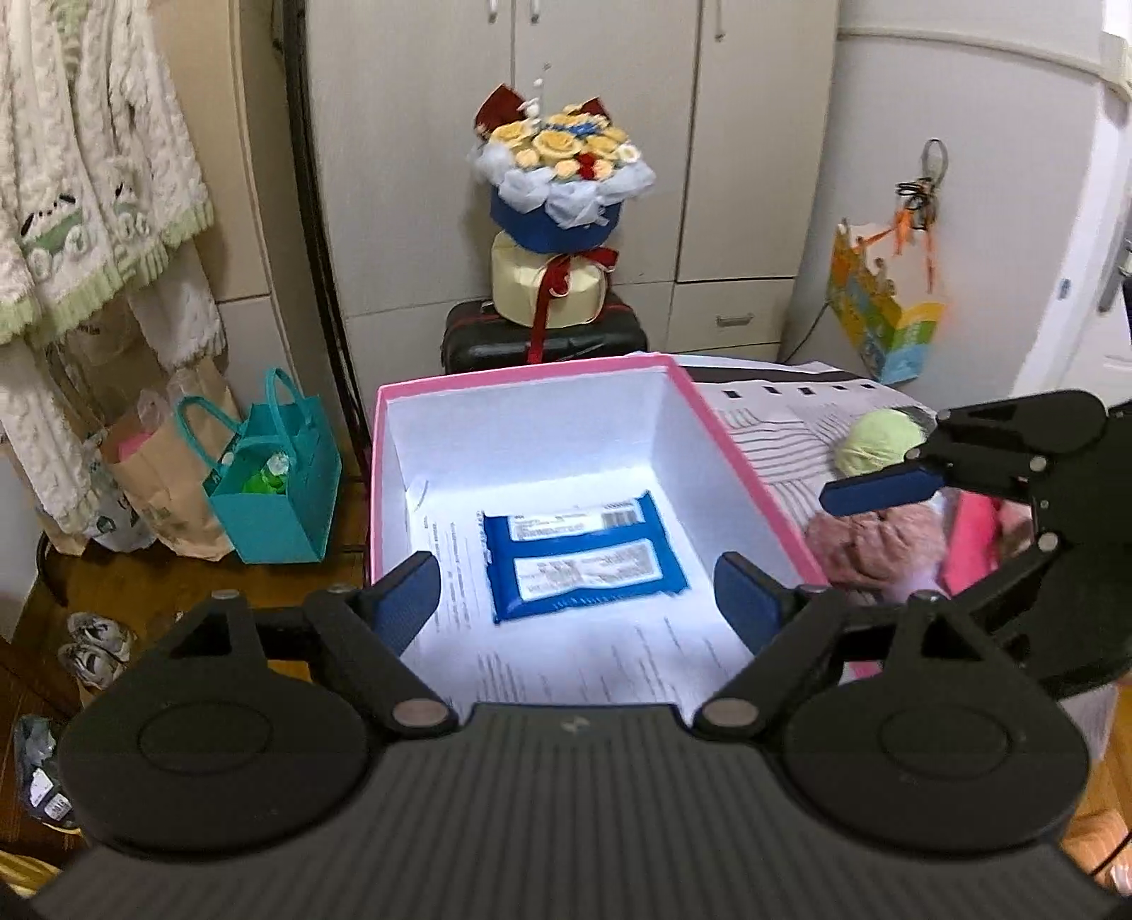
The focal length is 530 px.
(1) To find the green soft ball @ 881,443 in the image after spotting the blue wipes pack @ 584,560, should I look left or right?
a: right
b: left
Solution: a
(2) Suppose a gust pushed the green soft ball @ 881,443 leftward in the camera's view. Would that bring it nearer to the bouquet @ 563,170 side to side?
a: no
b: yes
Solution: b
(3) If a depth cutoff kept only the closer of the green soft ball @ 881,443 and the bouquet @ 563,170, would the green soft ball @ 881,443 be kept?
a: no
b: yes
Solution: b
